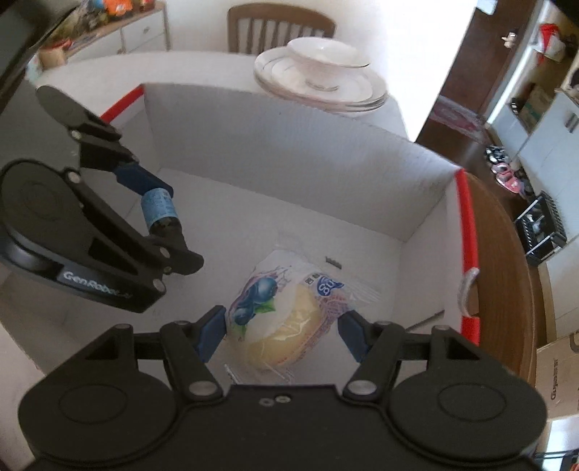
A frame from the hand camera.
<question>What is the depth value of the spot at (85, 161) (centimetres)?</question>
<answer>12.4 cm</answer>
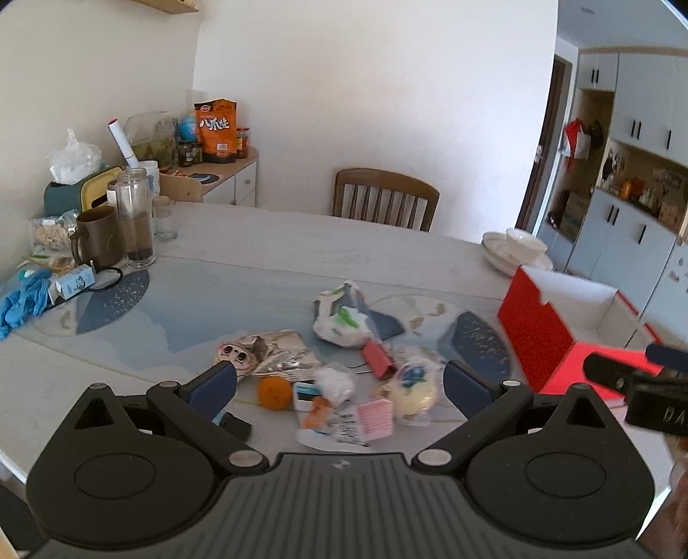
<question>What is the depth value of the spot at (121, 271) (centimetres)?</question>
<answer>49.7 cm</answer>
